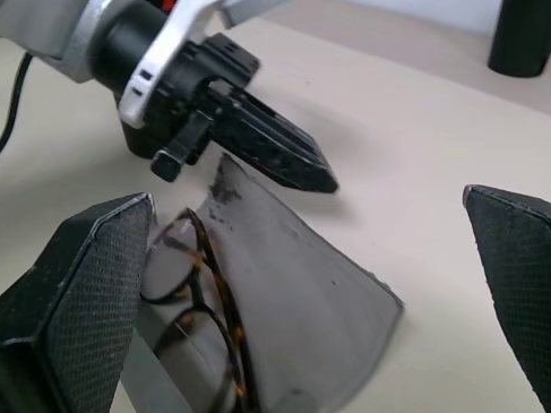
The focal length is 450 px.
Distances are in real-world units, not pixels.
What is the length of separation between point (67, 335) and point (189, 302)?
181 millimetres

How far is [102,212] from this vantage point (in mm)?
80

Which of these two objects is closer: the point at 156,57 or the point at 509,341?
the point at 509,341

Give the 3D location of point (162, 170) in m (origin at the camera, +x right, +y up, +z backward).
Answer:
(-0.059, 0.019, -0.235)

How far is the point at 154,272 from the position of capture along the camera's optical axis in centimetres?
25.4

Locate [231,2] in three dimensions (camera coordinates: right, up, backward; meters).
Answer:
(-0.020, 0.093, -0.198)

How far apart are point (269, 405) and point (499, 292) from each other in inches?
5.26

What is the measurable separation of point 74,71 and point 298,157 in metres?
0.131

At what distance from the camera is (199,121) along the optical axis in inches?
9.08

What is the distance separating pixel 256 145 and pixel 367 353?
0.116 metres

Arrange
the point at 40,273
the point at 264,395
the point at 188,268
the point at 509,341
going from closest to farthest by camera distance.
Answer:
1. the point at 40,273
2. the point at 509,341
3. the point at 264,395
4. the point at 188,268

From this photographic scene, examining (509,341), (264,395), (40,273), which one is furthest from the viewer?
(264,395)

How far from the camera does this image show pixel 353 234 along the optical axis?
0.900ft

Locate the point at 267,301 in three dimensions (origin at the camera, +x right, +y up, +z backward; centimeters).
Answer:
(-0.4, -5.0, -23.8)

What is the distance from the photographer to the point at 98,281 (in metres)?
0.072

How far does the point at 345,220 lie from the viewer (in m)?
0.285

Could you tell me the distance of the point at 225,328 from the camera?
22.7 cm

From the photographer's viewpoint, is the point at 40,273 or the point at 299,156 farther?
the point at 299,156

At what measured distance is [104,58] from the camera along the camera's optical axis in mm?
240

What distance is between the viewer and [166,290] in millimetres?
246

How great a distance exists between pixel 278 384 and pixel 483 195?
0.464ft

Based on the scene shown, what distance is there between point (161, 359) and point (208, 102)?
0.129 meters

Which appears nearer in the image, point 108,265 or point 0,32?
point 108,265
